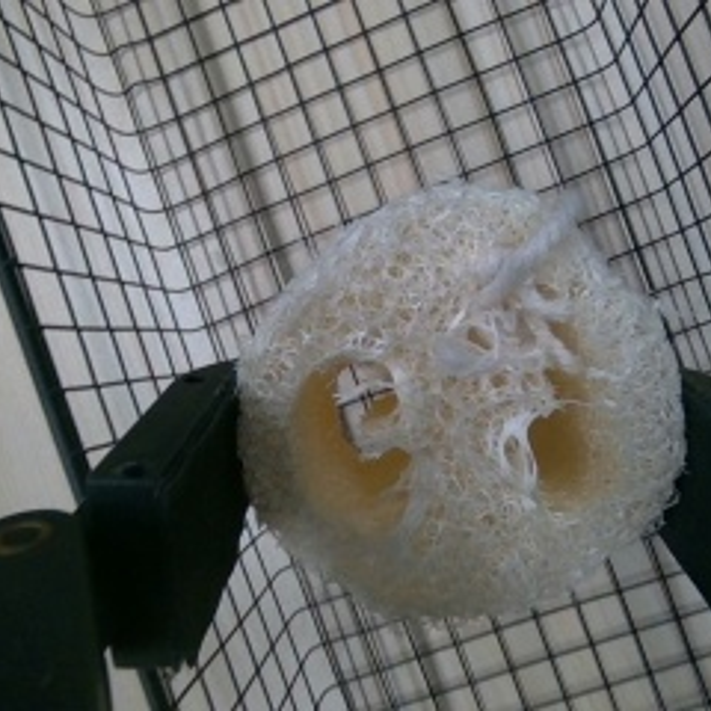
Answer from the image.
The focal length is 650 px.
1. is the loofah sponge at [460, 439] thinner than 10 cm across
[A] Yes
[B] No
A
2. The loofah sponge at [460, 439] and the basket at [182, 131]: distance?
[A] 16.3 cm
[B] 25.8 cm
A
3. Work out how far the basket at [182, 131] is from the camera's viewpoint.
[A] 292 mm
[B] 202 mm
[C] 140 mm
B
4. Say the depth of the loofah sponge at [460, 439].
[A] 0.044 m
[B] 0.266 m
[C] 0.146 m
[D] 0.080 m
D
